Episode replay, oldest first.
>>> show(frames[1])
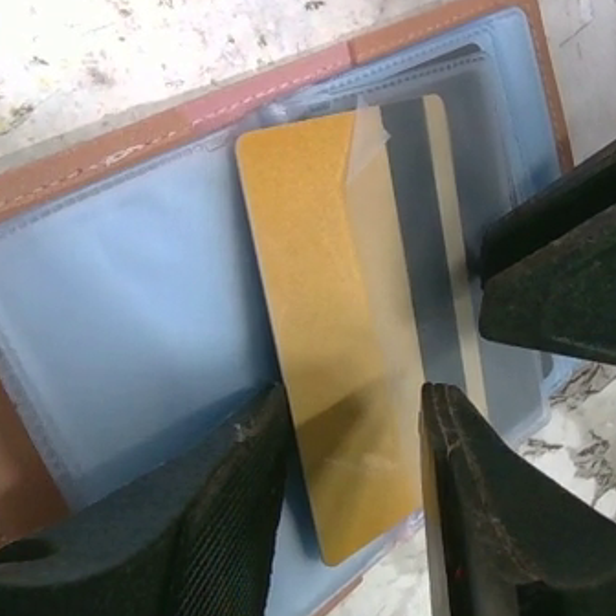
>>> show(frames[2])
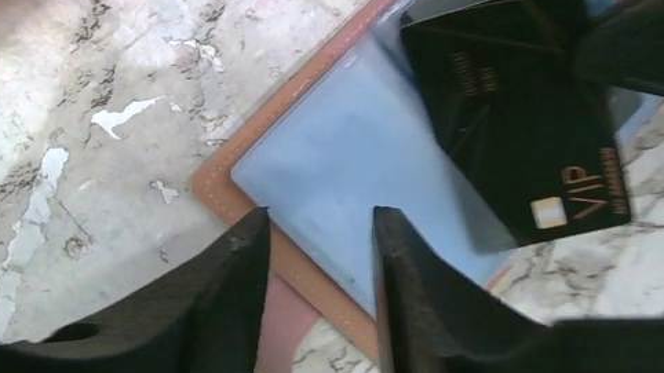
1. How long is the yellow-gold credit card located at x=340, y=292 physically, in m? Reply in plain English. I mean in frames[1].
The span of the yellow-gold credit card located at x=340, y=292 along its longest direction is 0.085 m.
